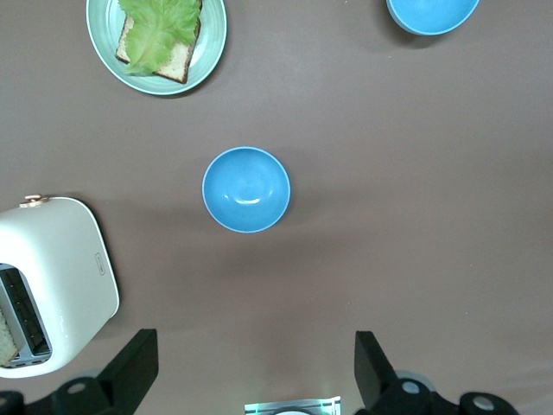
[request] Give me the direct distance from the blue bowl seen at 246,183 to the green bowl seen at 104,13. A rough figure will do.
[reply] 13 in
